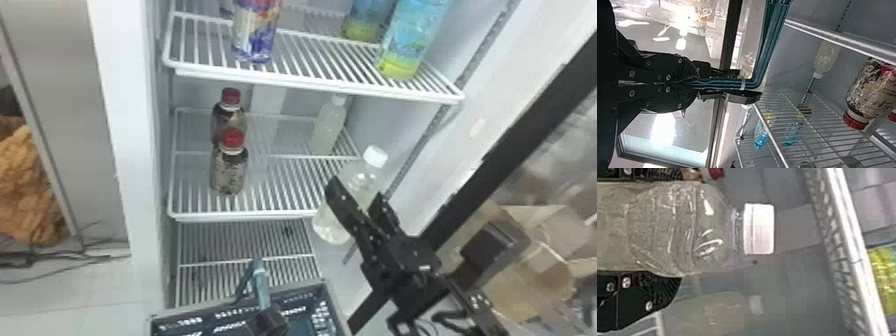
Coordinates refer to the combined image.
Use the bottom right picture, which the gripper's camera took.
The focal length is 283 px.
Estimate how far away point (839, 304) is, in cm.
56.4
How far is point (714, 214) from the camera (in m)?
0.15
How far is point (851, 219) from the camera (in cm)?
23.0
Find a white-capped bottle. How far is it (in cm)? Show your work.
Pixel: (670, 228)
Endpoints: (656, 183), (656, 273)
Size in pixels = 273 - 183 = 90 px
Real size: about 4.7 cm
Distance = focal length * real size / size in pixels = 283 * 4.7 / 90 = 14.8 cm
